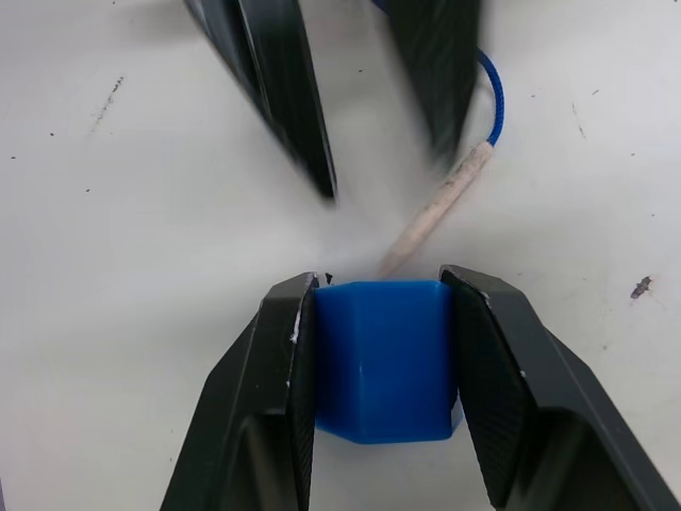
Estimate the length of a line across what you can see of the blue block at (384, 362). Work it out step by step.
Actual span ≈ 2.9 cm
Opposite edges: (383, 283), (386, 442)
Span in the image = sqrt((386 - 383)^2 + (442 - 283)^2) = 159 px
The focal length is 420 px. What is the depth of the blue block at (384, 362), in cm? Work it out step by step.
Distance from the camera = focal length * actual span / span in the image = 420 * 2.9 / 159 = 7.7 cm
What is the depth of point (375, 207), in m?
0.11
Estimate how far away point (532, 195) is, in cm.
10.8
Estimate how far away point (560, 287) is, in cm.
10.3
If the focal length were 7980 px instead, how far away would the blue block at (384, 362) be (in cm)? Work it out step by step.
Distance from the camera = focal length * actual span / span in the image = 7980 * 2.9 / 159 = 145.5 cm
